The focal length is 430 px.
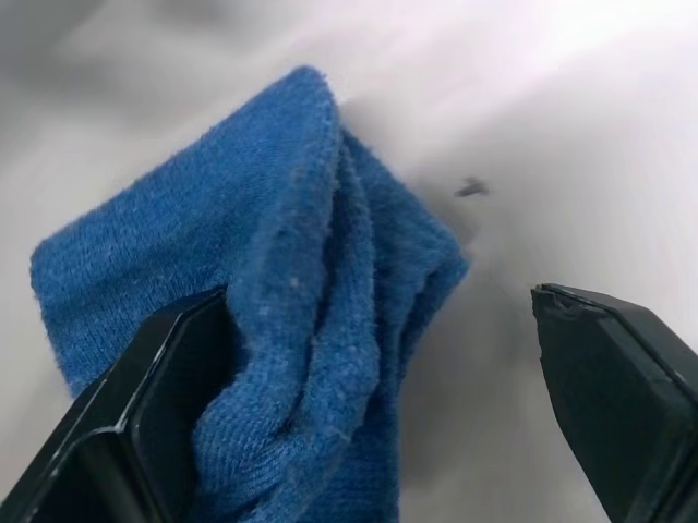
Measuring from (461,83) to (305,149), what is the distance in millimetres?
68

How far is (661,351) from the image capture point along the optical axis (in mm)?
64

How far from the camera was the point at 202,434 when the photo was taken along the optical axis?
6.7 centimetres

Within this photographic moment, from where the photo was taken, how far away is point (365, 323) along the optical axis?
72mm

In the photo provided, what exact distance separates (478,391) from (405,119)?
3.07 inches

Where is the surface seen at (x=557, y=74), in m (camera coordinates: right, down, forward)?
(0.064, -0.056, 0.126)

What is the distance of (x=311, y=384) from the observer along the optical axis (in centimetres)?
6.9

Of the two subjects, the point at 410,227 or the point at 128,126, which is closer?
the point at 410,227

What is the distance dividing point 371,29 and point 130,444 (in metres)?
0.13

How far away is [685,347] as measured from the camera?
0.07 metres

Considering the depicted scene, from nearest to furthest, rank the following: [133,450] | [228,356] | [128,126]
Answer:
[133,450] < [228,356] < [128,126]

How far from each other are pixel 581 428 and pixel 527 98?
0.300 ft

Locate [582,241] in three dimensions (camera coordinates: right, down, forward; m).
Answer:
(0.060, -0.005, 0.107)

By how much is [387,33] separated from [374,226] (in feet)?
0.27

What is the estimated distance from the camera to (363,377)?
0.07 metres

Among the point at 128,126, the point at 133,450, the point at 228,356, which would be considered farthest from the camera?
the point at 128,126

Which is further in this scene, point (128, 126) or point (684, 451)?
point (128, 126)

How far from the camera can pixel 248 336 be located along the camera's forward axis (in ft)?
0.24

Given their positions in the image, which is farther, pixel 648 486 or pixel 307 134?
pixel 307 134

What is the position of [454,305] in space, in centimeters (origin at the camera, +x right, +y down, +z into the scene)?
(2.6, 1.0, 10.0)

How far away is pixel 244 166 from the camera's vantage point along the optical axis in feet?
0.31

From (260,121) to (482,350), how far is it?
7.3 centimetres

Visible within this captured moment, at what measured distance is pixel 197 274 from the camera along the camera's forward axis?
9.5cm
